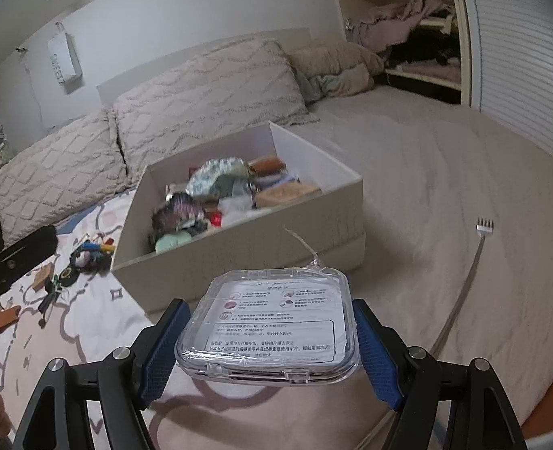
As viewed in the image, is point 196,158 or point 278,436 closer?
point 278,436

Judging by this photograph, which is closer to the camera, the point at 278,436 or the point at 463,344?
the point at 278,436

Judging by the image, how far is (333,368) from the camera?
74mm

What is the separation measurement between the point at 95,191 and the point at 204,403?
774 millimetres

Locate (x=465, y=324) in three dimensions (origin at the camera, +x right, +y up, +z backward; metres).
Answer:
(0.198, -0.100, -0.188)

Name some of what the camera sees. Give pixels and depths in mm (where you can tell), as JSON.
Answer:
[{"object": "long metal back scratcher", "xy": [465, 282], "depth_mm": 230}, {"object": "clear plastic case", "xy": [267, 332]}]

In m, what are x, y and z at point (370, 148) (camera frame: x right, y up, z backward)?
(0.225, 0.184, -0.551)

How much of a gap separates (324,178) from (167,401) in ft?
1.04

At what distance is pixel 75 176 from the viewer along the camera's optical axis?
644 millimetres

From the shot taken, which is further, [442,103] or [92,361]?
[442,103]

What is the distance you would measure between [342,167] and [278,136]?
221mm

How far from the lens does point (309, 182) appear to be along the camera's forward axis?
14.92 inches

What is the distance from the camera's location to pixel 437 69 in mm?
774

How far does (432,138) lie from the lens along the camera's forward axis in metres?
0.54

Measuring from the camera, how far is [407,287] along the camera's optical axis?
0.26 meters

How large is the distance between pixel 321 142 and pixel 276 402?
60.4 cm

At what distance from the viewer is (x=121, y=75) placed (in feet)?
3.00

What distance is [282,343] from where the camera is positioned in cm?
8.6
